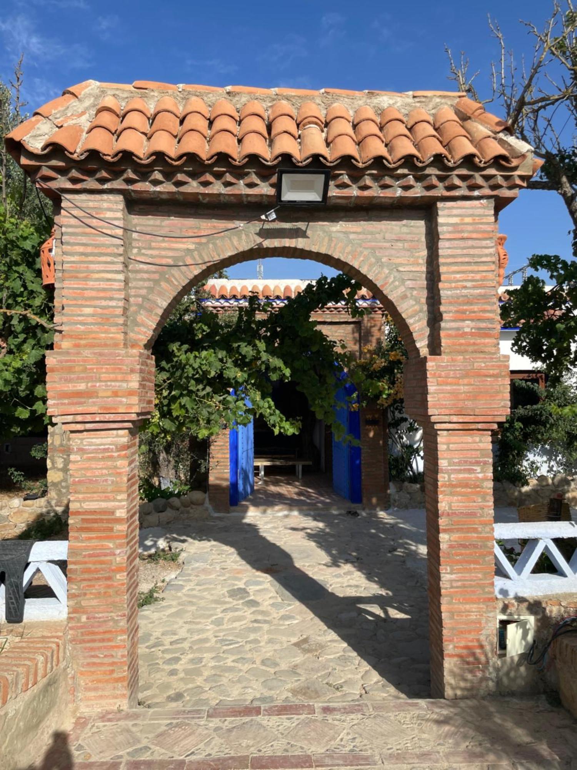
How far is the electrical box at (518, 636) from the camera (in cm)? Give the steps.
Opposite edges: (516, 616), (516, 656)
Real size ≈ 30.4 cm
Size in the image = 656 − 616 = 40 px
Focal length ≈ 490 px
Depth = focal length × real size ÷ size in the image = 490 × 30.4 ÷ 40 = 372.4 cm
